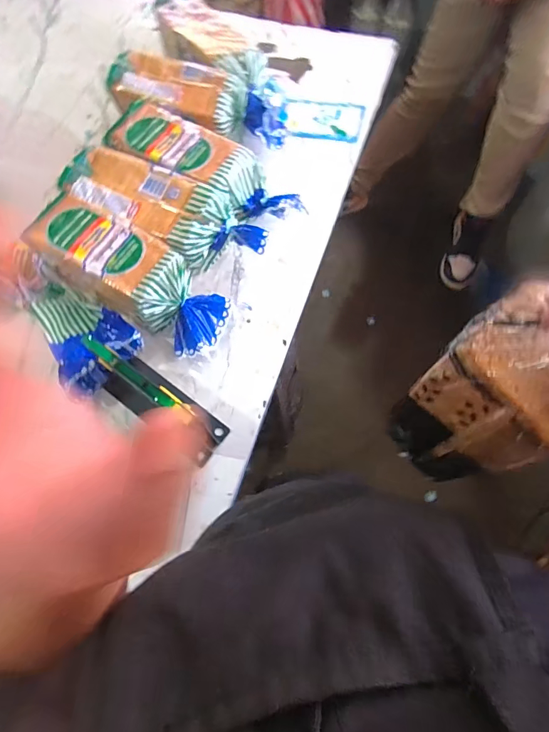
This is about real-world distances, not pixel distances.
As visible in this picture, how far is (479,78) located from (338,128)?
2.333 feet

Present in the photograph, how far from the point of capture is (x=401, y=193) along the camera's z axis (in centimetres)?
156.4

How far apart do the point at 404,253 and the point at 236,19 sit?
3.199 ft

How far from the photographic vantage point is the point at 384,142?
151.8cm

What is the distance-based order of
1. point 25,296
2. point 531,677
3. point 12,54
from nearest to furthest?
point 531,677 → point 25,296 → point 12,54

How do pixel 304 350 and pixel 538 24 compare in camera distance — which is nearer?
pixel 538 24

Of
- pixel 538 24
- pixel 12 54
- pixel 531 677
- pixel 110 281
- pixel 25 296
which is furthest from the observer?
pixel 12 54

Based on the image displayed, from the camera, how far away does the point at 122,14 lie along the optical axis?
3.516 ft

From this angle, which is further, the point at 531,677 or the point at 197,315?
the point at 197,315

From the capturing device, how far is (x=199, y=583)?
9.09 inches

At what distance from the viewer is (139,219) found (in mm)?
670

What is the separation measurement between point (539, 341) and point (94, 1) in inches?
55.89

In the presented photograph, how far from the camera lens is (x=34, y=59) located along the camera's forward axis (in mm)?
1033

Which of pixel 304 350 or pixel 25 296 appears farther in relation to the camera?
pixel 304 350

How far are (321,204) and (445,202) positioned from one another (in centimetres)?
88.8

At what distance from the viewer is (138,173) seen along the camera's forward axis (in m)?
0.697

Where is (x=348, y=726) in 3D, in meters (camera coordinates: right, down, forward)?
(0.030, 0.147, 0.167)

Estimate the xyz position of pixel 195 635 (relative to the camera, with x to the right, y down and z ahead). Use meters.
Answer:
(-0.039, 0.132, 0.200)

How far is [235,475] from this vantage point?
0.614 metres

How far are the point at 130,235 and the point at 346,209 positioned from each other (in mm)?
1080

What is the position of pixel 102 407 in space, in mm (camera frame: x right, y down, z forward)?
(-275, 67, 654)

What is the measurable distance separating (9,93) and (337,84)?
2.396 ft

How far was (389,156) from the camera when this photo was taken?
1.536 metres
